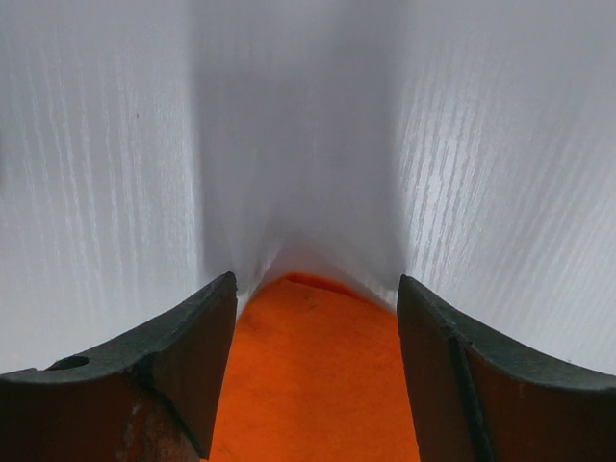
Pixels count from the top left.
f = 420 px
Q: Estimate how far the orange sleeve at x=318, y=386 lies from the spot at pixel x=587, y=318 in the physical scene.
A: 10.9 cm
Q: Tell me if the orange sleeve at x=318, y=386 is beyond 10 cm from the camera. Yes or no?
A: yes
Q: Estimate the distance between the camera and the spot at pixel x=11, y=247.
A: 15.1 cm
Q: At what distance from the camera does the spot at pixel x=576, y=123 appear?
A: 12.5 cm
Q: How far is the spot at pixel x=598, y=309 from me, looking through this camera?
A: 15.4 cm
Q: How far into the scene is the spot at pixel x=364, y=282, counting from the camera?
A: 15.2 cm
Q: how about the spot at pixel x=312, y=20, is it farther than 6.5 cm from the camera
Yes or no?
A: yes
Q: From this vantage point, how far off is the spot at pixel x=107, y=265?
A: 15.2 cm
